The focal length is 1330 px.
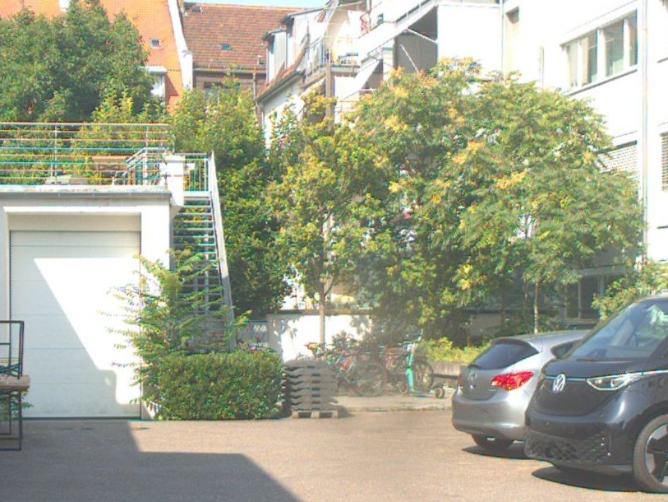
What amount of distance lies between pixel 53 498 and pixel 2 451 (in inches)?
186

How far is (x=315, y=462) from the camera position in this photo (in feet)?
50.6

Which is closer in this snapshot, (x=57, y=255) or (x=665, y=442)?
(x=665, y=442)

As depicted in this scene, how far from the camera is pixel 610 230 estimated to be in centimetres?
2941

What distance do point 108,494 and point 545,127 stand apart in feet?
70.1

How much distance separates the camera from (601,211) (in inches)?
1156

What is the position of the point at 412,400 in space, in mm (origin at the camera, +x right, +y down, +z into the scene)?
(1562, 2852, 26654)

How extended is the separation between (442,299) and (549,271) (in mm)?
4166

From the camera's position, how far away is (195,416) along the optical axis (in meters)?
22.2

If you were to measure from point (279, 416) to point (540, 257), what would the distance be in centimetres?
824

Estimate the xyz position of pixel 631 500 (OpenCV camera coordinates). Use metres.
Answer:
(2.76, 2.22, 12.49)

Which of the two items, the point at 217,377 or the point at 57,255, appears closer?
the point at 217,377

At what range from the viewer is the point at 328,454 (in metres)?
16.6

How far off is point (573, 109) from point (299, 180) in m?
8.12

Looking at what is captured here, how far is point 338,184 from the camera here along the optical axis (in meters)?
32.1

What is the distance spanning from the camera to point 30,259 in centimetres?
2453

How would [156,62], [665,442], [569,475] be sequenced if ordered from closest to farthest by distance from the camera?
[665,442], [569,475], [156,62]

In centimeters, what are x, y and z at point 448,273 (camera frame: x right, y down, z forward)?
(280, 53, 3313)

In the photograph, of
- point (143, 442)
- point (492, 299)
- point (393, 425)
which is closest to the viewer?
point (143, 442)

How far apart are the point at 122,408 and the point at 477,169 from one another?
35.5 ft

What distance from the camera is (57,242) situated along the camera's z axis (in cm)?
2461

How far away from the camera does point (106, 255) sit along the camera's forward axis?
2479 centimetres

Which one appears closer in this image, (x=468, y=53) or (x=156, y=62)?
(x=468, y=53)
